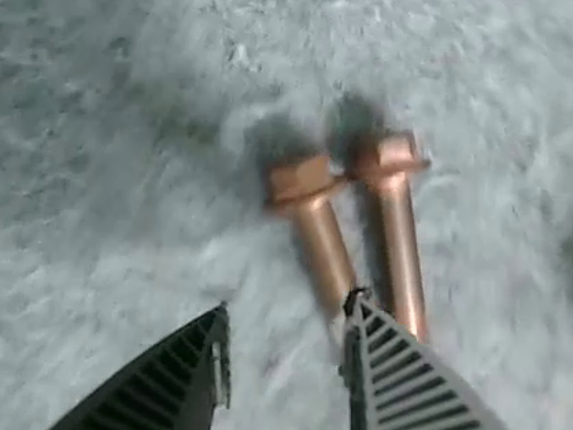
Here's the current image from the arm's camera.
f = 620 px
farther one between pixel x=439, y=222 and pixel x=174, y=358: pixel x=439, y=222
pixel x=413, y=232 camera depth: 156 mm
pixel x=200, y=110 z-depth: 149 mm
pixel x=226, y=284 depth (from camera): 151 mm
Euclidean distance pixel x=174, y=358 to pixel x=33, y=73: 73 mm
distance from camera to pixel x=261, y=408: 154 mm
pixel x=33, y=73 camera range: 138 mm
